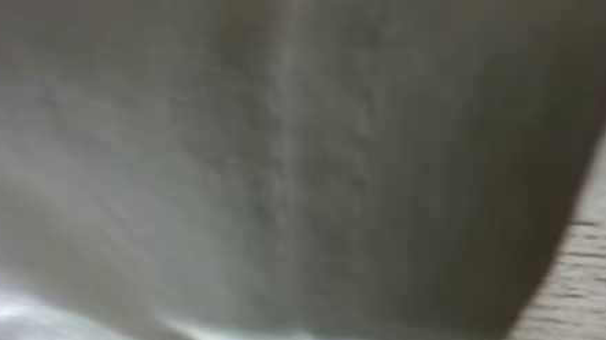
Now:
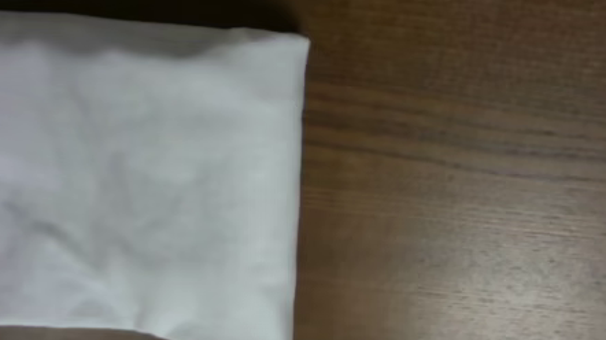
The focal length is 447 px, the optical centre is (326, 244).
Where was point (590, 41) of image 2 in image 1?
out of view
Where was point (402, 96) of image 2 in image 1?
out of view
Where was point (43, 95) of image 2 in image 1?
out of view
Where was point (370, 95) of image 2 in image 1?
out of view
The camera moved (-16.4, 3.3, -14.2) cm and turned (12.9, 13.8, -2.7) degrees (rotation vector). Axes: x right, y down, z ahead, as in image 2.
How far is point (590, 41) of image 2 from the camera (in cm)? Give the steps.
In image 1: out of view, so can't triangulate
Estimated depth ≈ 17.6 cm
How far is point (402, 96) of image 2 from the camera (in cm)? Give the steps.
In image 1: out of view, so can't triangulate
Estimated depth ≈ 19.1 cm
